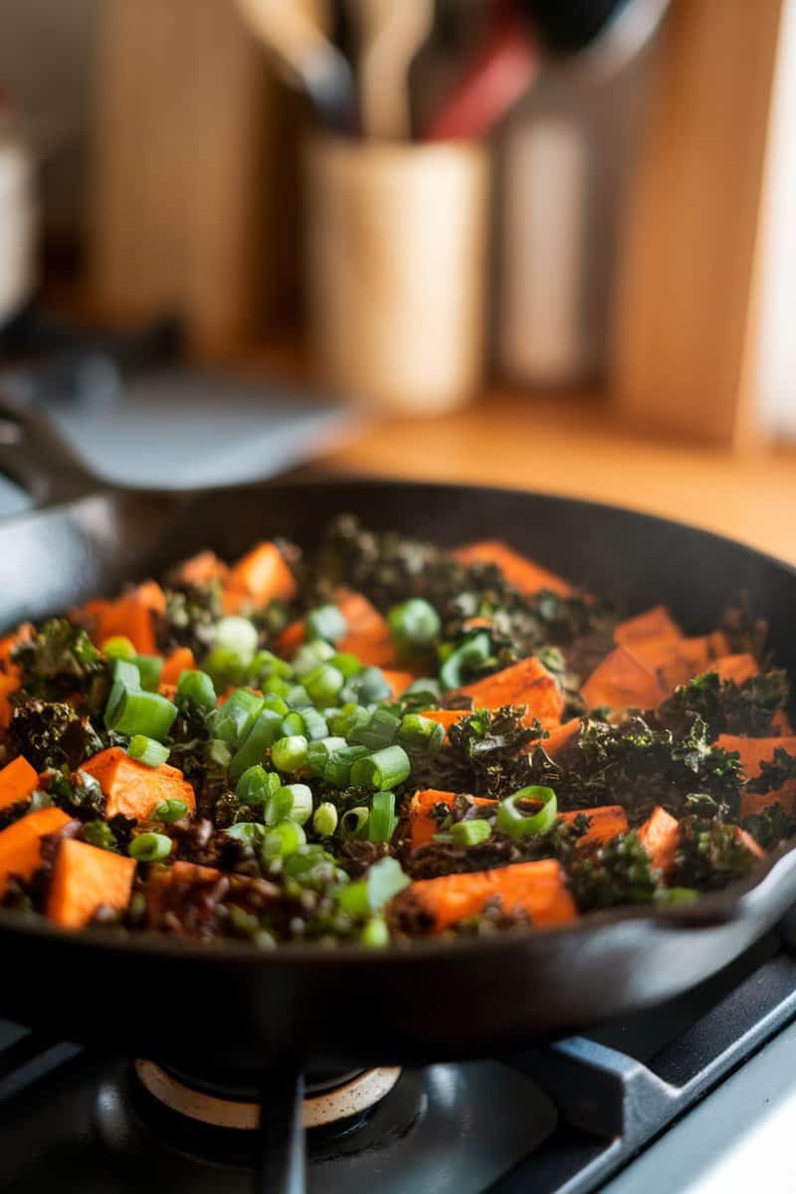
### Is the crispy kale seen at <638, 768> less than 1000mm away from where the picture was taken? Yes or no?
yes

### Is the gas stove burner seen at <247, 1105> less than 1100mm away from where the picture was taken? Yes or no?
yes

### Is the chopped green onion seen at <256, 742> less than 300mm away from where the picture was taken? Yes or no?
no

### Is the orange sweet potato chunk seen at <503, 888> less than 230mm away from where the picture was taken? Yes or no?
no

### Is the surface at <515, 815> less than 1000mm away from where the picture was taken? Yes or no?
yes

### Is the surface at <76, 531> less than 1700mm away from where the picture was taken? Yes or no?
yes

